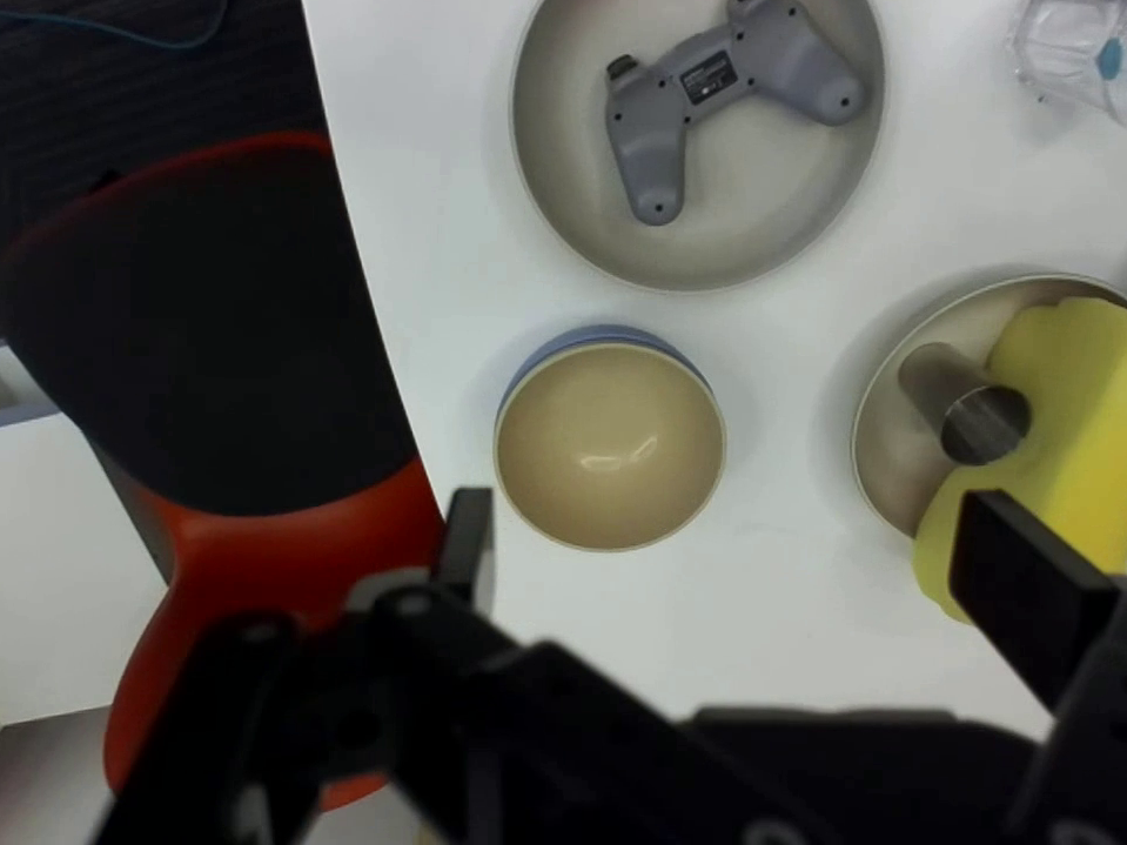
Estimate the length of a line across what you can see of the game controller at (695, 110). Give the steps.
Real size ≈ 13.3 cm
Edge pixels: (614, 156), (822, 39)
Size in pixels = sqrt((822 - 614)^2 + (156 - 39)^2) = 239 px
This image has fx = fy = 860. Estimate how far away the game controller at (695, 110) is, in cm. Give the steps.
Distance = focal length * real size / size in pixels = 860 * 13.3 / 239 = 47.9 cm
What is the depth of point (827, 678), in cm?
78.1
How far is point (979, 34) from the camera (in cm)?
53.1
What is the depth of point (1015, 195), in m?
0.58
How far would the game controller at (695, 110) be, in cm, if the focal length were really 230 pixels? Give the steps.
Distance = focal length * real size / size in pixels = 230 * 13.3 / 239 = 12.8 cm
